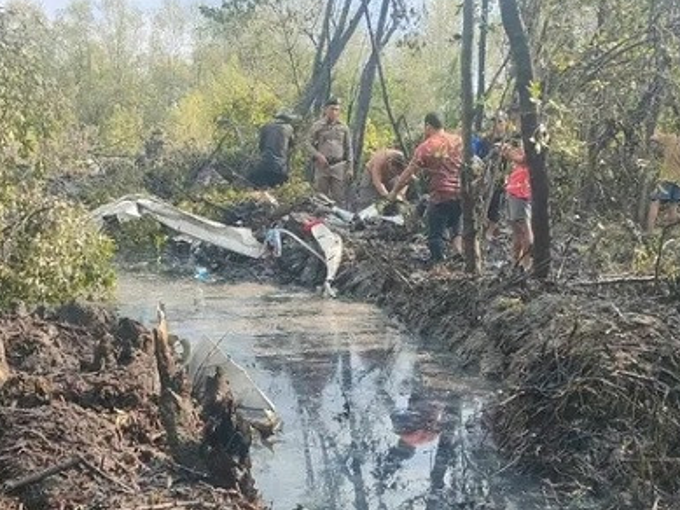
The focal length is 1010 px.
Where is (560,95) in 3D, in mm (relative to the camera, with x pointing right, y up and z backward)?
(1766, 1287, -8274)

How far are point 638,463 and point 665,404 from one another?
458 mm

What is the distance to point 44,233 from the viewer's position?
295 inches

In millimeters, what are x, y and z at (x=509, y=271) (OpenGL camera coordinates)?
(1640, -161, -9952)

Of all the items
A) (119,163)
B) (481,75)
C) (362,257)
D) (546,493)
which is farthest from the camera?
(119,163)

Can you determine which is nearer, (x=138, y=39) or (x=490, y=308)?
(x=490, y=308)

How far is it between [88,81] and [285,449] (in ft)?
94.5

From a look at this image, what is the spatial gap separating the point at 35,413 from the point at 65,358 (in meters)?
1.73

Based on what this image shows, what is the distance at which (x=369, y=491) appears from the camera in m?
5.95

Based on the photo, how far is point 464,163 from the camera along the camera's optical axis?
9.96 meters

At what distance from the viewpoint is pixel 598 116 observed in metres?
8.73

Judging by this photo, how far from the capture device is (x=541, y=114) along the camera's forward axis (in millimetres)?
8375

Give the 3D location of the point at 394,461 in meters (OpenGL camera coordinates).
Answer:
(0.34, -1.31, -6.45)

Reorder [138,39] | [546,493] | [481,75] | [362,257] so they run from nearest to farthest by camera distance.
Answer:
1. [546,493]
2. [362,257]
3. [481,75]
4. [138,39]

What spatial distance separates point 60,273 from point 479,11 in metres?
7.52

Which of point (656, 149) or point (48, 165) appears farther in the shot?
point (656, 149)

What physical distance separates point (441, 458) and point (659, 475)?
5.02 ft

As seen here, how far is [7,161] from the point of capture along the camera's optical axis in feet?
22.1

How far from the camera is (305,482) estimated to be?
6037 millimetres

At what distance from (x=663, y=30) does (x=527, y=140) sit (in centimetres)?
146

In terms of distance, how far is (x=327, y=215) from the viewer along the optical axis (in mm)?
13471

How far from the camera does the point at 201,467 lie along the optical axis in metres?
5.22

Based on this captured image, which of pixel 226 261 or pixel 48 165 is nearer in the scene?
pixel 48 165
